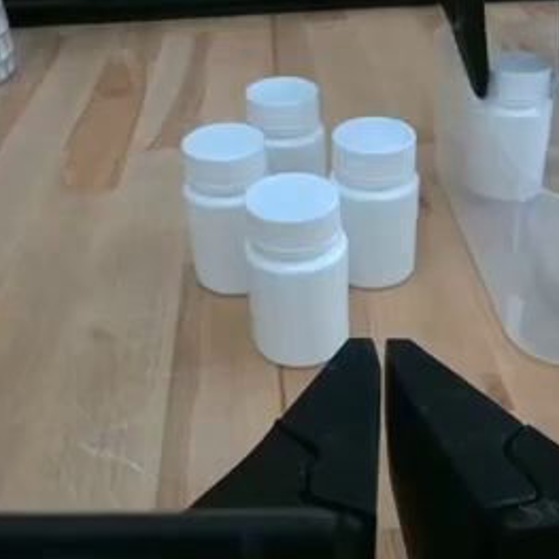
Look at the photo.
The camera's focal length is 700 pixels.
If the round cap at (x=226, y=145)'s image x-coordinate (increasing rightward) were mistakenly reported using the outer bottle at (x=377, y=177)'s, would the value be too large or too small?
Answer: too large
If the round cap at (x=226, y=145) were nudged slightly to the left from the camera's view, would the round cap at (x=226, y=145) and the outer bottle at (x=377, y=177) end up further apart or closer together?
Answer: further apart
